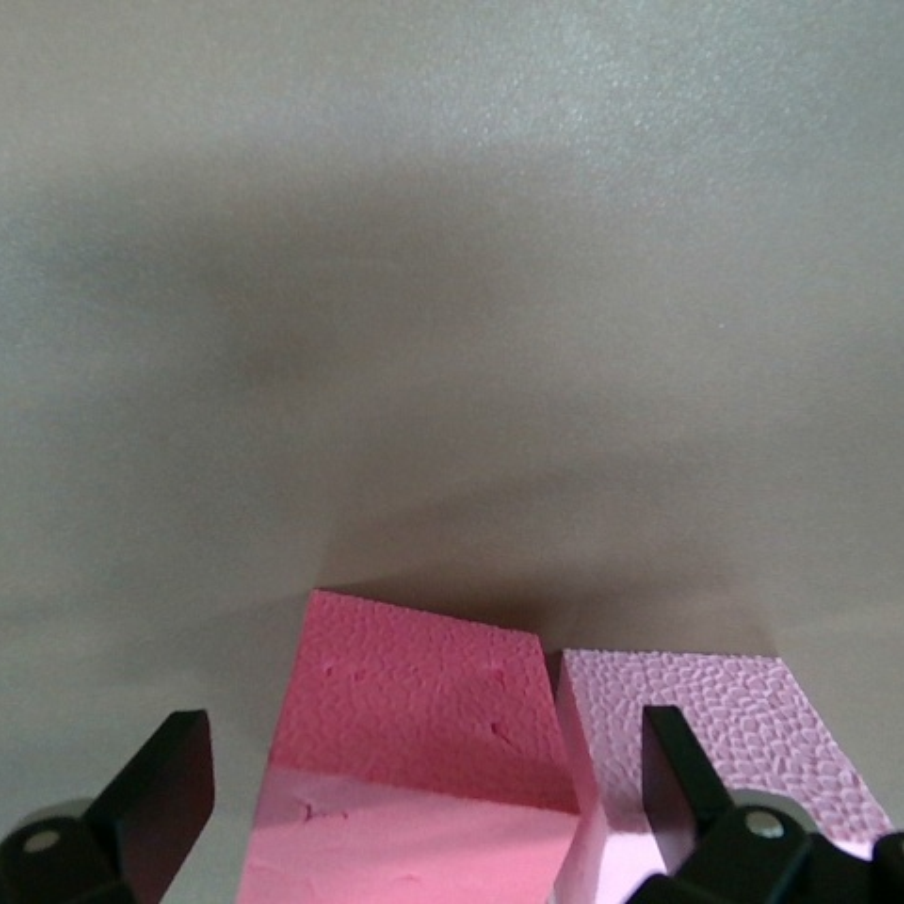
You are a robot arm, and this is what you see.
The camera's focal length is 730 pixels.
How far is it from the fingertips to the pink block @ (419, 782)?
3.0 centimeters.
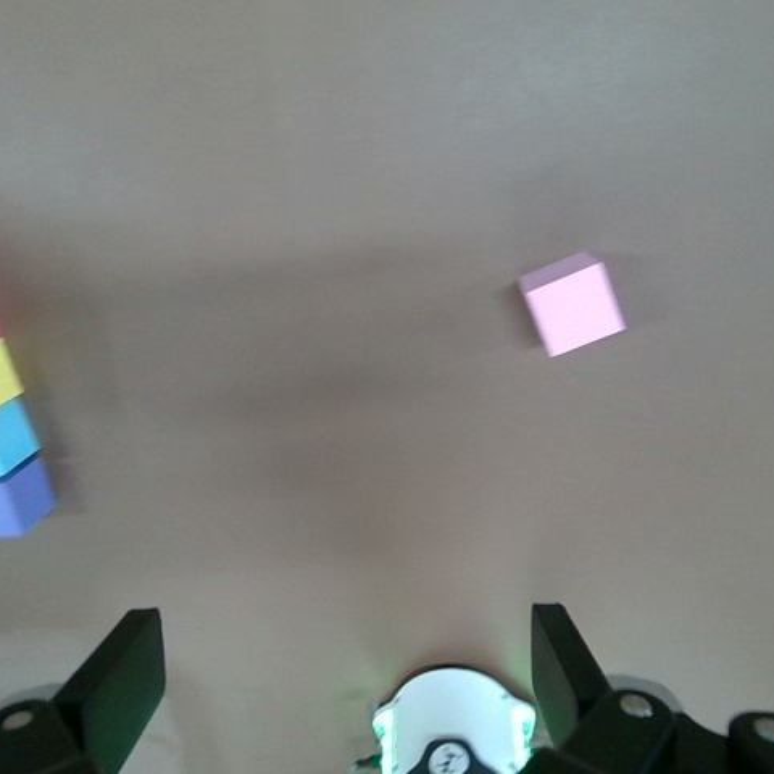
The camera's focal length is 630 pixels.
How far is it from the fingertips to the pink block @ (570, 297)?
39.3 centimeters.
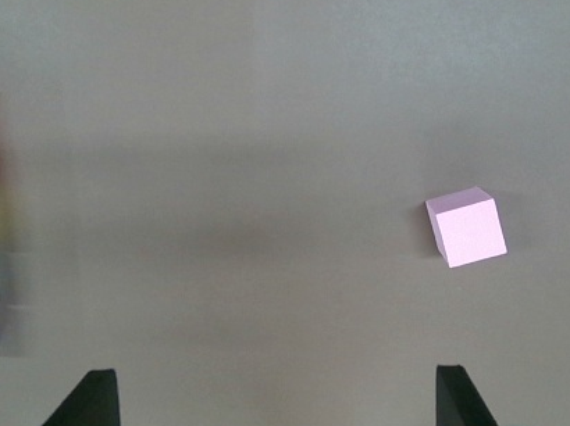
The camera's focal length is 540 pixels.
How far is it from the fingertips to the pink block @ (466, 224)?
41.5 centimeters.
